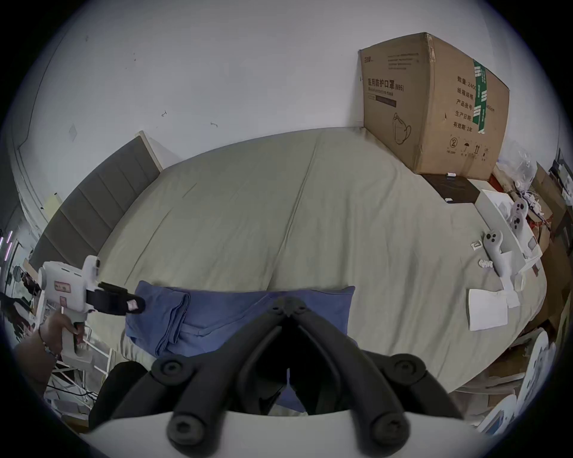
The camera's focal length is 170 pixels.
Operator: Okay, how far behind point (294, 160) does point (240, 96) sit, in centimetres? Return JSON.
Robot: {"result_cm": 14.5}
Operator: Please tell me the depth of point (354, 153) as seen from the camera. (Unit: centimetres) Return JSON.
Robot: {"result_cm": 59.3}
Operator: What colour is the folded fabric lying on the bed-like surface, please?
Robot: Dark blue.
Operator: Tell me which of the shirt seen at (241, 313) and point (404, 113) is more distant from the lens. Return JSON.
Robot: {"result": "point (404, 113)"}
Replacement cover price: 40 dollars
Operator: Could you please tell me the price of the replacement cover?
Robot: 40 dollars.
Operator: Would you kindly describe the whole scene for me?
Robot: A wide-angle view shows a bed-like surface with a pale cover and a padded headboard against a plain wall, with a partly folded piece of fabric lying near the front edge. A big carton stands at the far right corner, with assorted clutter along the right side. At the left, a person's hand holds a white handheld gripper device, and dark gripper parts fill the bottom of the view.
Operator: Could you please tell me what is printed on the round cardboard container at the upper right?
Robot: It's a rectangular box, with Chinese text printed on it.
